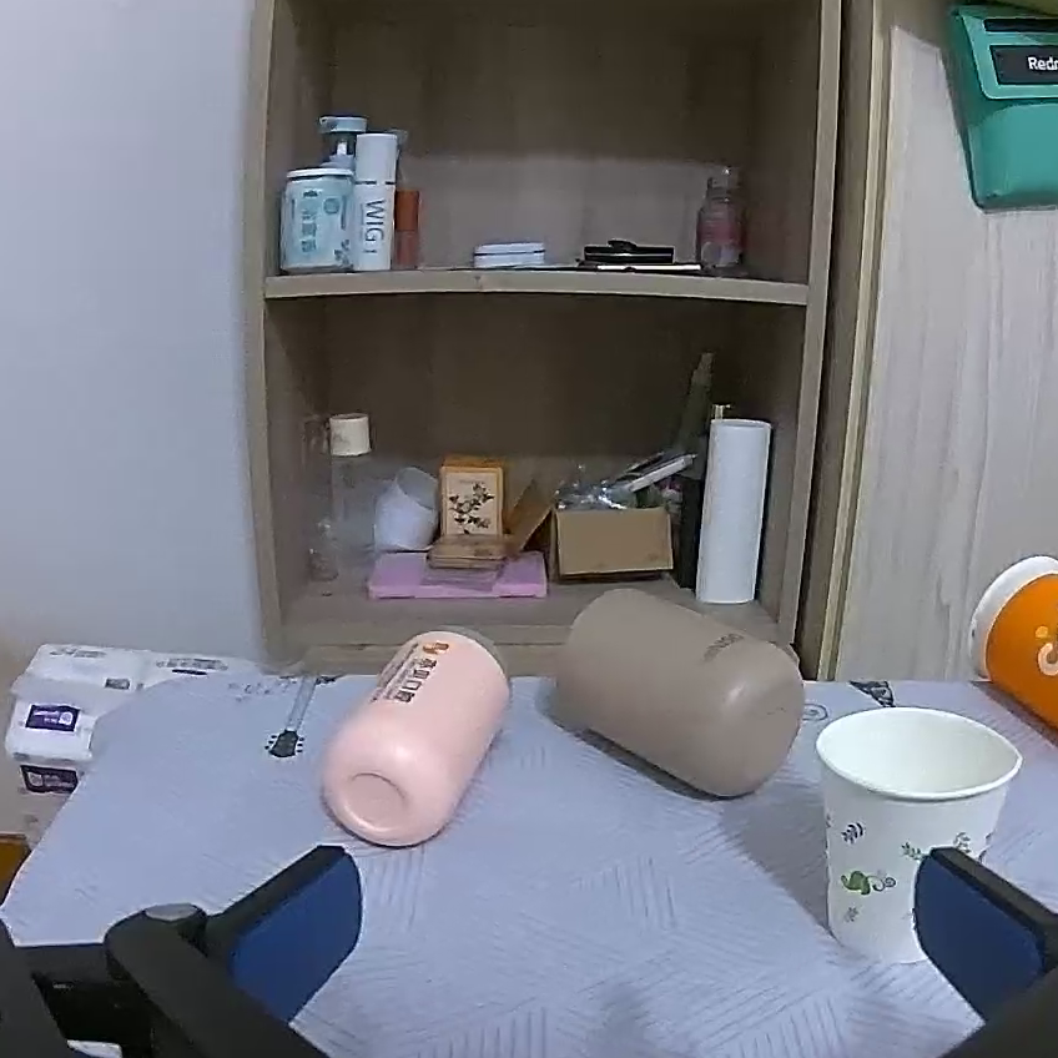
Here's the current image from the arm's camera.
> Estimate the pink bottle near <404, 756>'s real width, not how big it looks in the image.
approximately 0.056 m
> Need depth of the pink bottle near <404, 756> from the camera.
approximately 0.358 m
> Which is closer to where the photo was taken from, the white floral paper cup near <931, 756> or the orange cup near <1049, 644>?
the white floral paper cup
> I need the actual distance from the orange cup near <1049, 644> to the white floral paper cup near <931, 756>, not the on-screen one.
approximately 0.201 m
